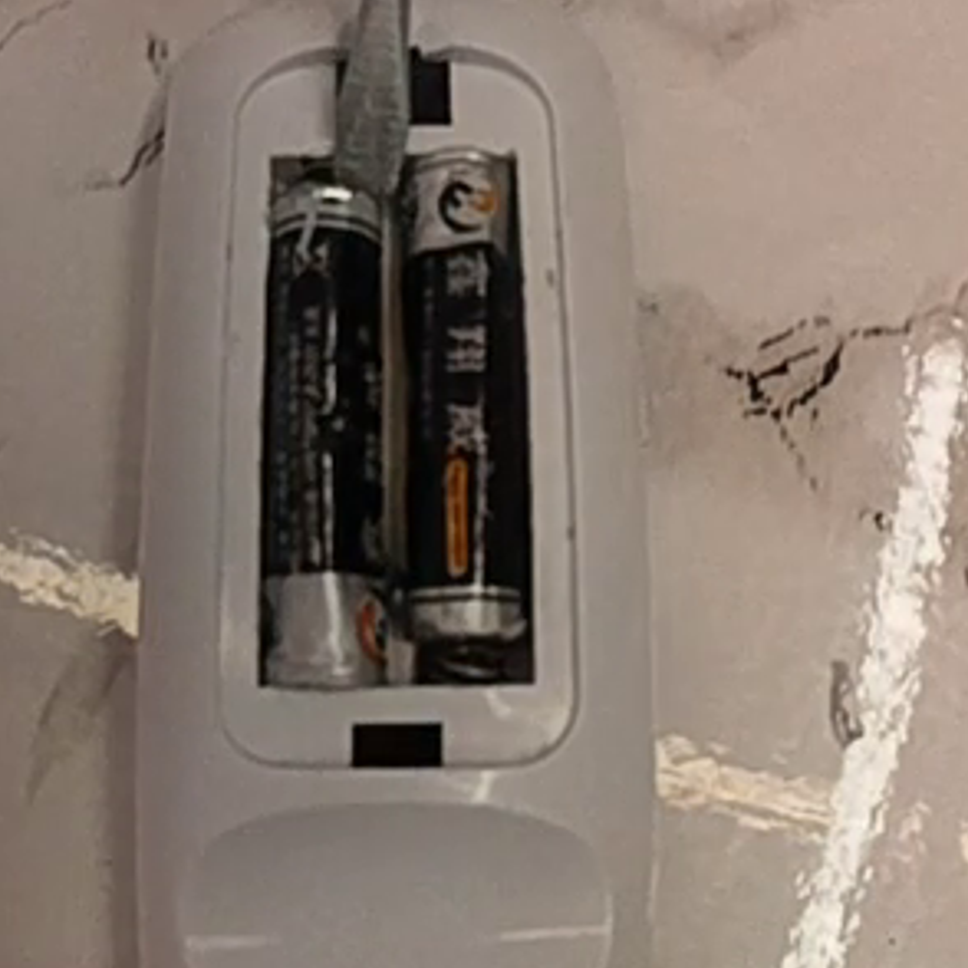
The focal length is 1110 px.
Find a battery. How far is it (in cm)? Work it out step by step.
Position in the image: (321, 396)
Opposite edges: (321, 686), (325, 179)
Span in pixels = sqrt((325 - 321)^2 + (686 - 179)^2) = 507 px
Actual span: about 4.3 cm
Distance = focal length * actual span / span in pixels = 1110 * 4.3 / 507 = 9.4 cm
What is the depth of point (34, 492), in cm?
10.9
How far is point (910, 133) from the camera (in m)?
0.12
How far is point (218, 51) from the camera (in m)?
0.10
